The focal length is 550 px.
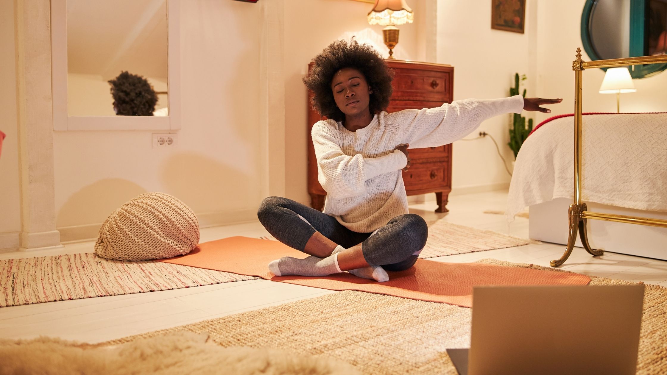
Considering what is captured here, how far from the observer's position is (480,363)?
113 centimetres

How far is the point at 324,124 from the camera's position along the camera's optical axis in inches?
92.4

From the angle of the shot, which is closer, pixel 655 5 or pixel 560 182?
pixel 560 182

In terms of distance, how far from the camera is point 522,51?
580cm

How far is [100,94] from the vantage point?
3154mm

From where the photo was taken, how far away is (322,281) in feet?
7.16

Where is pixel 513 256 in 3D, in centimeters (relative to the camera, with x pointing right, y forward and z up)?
(89, 272, -34)

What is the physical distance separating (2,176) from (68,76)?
633 millimetres

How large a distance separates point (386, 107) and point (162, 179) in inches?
65.5

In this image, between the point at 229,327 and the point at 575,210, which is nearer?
the point at 229,327

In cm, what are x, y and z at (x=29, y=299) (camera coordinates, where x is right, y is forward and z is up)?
(-110, 199, -41)

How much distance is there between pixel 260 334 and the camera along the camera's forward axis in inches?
62.4

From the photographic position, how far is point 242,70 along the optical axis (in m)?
3.73

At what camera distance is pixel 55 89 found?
118 inches

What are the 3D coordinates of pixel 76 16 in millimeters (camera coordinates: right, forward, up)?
(-1422, 3049, 945)

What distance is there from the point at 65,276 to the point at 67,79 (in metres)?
1.25

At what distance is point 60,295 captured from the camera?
2.06 metres

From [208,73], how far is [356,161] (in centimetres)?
186

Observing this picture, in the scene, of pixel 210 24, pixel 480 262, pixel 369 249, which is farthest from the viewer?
pixel 210 24

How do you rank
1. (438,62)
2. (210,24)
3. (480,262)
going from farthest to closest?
1. (438,62)
2. (210,24)
3. (480,262)

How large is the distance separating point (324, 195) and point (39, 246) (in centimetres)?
181

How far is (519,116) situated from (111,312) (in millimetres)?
4669
